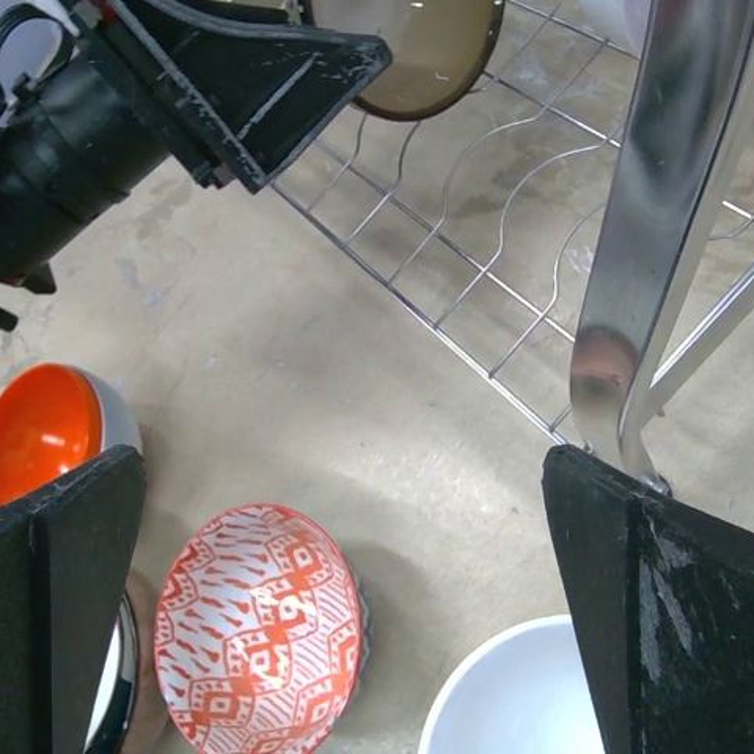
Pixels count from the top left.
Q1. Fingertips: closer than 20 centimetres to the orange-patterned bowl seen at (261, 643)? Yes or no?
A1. No.

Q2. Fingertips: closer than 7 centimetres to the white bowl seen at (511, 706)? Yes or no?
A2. No.

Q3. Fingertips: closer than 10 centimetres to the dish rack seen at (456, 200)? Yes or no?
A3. No.

